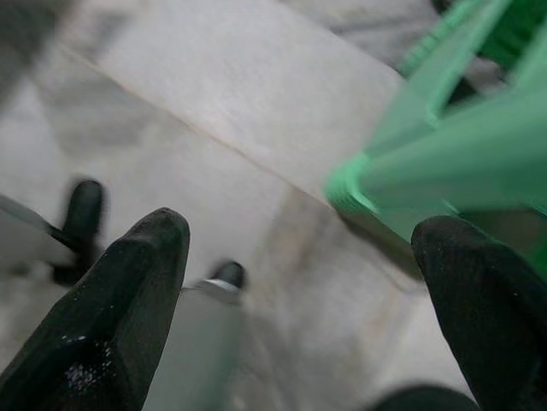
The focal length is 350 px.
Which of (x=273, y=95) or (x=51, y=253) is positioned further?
(x=273, y=95)

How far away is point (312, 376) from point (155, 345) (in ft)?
2.15

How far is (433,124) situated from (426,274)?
332mm

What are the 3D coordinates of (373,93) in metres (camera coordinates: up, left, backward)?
(0.208, -0.193, -0.670)

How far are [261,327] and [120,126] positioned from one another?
1.500ft

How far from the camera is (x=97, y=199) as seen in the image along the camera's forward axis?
62.8 centimetres

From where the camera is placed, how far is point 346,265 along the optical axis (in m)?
0.66

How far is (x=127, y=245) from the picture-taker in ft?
0.24

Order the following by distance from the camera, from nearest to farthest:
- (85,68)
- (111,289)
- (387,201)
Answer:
(111,289)
(387,201)
(85,68)

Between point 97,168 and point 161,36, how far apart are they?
27.4 centimetres

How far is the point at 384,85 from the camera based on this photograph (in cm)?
67.1

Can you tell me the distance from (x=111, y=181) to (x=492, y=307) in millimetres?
668

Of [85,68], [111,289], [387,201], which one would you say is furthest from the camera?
[85,68]

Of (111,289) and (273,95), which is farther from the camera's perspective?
(273,95)

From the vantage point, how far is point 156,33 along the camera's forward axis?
650 mm

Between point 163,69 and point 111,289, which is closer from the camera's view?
point 111,289

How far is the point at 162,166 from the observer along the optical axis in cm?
64.4

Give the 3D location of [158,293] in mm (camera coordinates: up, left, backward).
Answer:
(-20, 25, -75)

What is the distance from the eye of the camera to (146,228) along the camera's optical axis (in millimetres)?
84

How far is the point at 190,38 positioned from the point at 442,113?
19.02 inches

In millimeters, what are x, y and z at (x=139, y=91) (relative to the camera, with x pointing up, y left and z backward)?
(205, 251, -645)

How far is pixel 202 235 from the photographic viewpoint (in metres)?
0.65

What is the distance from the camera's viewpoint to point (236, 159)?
0.65 metres
